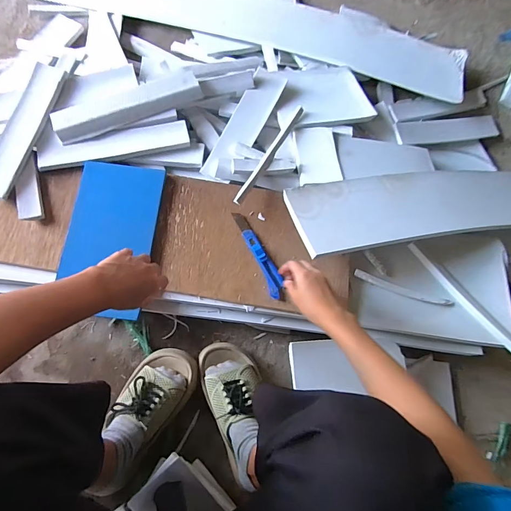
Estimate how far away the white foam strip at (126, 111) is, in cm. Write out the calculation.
Edges: (54, 131), (199, 83)
Real size parallel to the image plane ≈ 30.7 cm
Size in the image = sqrt((199 - 54)^2 + (131 - 83)^2) = 153 px
Focal length ≈ 350 px
Depth = focal length * real size / size in the image = 350 * 30.7 / 153 = 70.2 cm
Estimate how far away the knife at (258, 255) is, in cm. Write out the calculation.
Edges: (241, 215), (282, 300)
Real size parallel to the image plane ≈ 16.9 cm
Size in the image = sqrt((282 - 241)^2 + (300 - 215)^2) = 94 px
Depth = focal length * real size / size in the image = 350 * 16.9 / 94 = 62.9 cm
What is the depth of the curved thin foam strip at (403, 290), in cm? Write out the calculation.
Edges: (354, 273), (452, 306)
Real size parallel to the image plane ≈ 18.8 cm
Size in the image = sqrt((452 - 354)^2 + (306 - 273)^2) = 103 px
Depth = focal length * real size / size in the image = 350 * 18.8 / 103 = 63.9 cm
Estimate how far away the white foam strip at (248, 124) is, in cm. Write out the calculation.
Edges: (273, 73), (213, 178)
Real size parallel to the image plane ≈ 24.9 cm
Size in the image = sqrt((273 - 213)^2 + (178 - 73)^2) = 121 px
Depth = focal length * real size / size in the image = 350 * 24.9 / 121 = 72.0 cm
